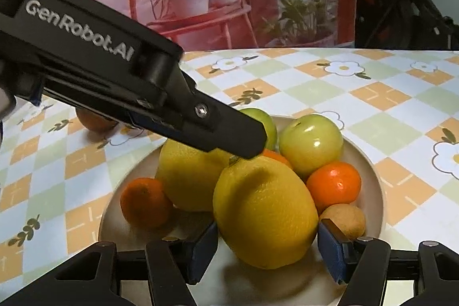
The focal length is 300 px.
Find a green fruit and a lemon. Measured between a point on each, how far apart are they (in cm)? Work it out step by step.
Green fruit: pixel (311, 141), depth ≈ 20.3 cm
Lemon: pixel (265, 211), depth ≈ 12.4 cm
Difference in the image plane ≈ 4.5 cm
Depth difference = 20.3 - 12.4 = 7.9 cm
Total distance = √(difference in the image plane² + depth difference²) = √(4.5² + 7.9²) = 9.1 cm
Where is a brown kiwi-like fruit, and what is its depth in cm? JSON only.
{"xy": [102, 126], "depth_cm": 32.5}
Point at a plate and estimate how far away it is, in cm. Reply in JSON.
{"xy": [229, 282], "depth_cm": 16.9}
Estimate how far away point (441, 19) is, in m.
0.78
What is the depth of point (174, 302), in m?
0.06
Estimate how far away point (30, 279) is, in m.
0.17
